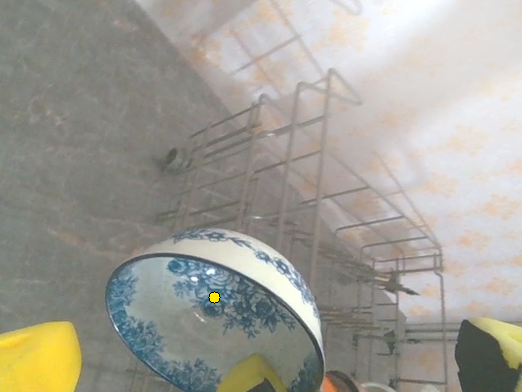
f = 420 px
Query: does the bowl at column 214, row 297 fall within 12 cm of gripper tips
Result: no
